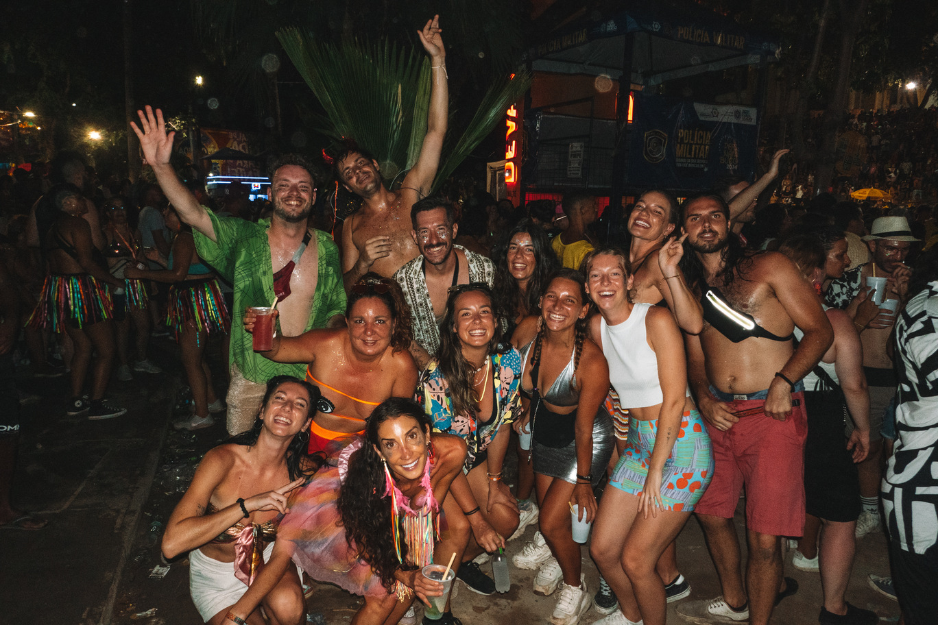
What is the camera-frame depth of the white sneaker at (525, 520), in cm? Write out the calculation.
Edges: (526, 500), (515, 539)
Physical size across the view ≈ 20.4 cm
Size in the image = √((526 - 515)² + (539 - 500)²) = 41 px
Focal length ≈ 650 px
Distance = focal length · physical size / size in the image = 650 · 20.4 / 41 = 323.4 cm
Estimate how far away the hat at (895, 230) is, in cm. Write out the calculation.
Edges: (863, 238), (920, 240)
Physical size across the view ≈ 29.0 cm
Size in the image = √((920 - 863)² + (240 - 238)²) = 57 px
Distance = focal length · physical size / size in the image = 650 · 29.0 / 57 = 330.7 cm
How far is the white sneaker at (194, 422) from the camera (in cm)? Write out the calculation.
Edges: (173, 426), (213, 418)
Physical size across the view ≈ 28.3 cm
Size in the image = √((213 - 173)² + (426 - 418)²) = 41 px
Distance = focal length · physical size / size in the image = 650 · 28.3 / 41 = 448.7 cm
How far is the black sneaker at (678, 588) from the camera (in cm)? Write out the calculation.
Edges: (666, 601), (689, 584)
Physical size across the view ≈ 12.0 cm
Size in the image = √((689 - 666)² + (601 - 584)²) = 29 px
Distance = focal length · physical size / size in the image = 650 · 12.0 / 29 = 269.0 cm
